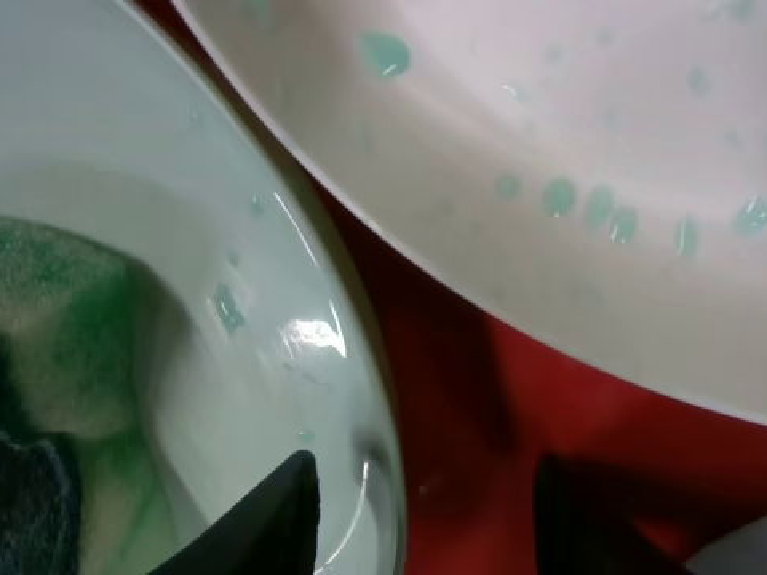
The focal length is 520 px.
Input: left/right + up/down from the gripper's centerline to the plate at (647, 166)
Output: 0.030 m to the right, then 0.057 m up.
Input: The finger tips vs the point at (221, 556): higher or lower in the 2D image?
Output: Higher.
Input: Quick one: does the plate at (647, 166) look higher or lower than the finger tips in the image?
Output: Higher.
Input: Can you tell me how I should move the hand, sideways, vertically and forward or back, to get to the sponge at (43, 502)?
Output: 0.074 m to the left, then 0.009 m down, then 0.001 m forward.
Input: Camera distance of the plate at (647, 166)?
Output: 0.068 m.
